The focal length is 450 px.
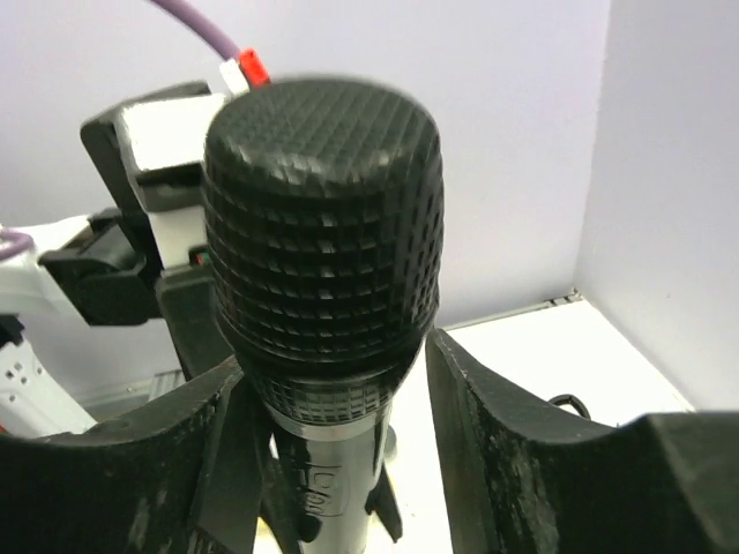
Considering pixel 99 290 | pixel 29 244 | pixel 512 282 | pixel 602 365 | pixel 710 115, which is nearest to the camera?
pixel 99 290

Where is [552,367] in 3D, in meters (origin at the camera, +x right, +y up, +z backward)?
(0.297, -0.146, -0.747)

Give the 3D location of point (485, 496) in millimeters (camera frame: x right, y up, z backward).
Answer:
(19, -37, -77)

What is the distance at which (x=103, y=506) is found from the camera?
0.05 m

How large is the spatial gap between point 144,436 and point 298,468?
7.1cm

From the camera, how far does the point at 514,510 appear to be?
0.06 meters

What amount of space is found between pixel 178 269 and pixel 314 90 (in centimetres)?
11.8

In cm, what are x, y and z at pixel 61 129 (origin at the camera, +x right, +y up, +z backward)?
(-40.8, 19.6, -58.8)

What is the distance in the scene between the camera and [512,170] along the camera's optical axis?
747 mm

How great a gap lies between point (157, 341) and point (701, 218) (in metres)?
0.86

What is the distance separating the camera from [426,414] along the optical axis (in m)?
0.71

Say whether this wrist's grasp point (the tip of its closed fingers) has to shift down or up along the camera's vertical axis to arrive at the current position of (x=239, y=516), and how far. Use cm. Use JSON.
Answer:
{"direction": "down", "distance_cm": 3.4}

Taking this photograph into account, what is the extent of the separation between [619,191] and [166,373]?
856 mm

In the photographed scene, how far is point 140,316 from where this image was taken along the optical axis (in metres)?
0.28

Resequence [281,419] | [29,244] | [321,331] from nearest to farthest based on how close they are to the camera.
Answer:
[321,331], [281,419], [29,244]

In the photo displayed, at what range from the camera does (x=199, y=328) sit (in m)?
0.17

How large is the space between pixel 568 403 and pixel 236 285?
0.38 metres

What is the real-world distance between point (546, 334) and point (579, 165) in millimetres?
297

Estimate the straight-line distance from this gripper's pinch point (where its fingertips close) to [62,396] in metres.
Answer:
0.48

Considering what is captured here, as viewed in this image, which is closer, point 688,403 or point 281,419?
point 281,419

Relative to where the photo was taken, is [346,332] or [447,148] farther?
[447,148]

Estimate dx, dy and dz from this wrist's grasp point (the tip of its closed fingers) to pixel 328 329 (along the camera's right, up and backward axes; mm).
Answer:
(-2, 10, 65)

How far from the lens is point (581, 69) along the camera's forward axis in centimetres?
67.3

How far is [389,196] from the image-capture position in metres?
0.07

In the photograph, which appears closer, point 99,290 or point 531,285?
point 99,290

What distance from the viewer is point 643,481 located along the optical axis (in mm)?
39

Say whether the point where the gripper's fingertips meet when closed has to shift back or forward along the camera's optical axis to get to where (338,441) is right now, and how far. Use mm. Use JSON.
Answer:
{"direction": "back", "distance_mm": 33}
